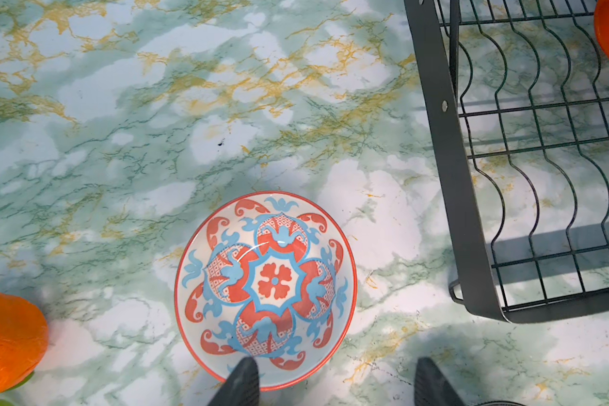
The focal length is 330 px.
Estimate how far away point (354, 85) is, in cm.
32.3
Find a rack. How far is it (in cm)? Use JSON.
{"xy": [543, 121], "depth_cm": 33.1}
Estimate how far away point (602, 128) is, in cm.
33.6
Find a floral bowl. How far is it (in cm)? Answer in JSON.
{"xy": [268, 273], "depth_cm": 27.1}
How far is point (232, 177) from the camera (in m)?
0.29
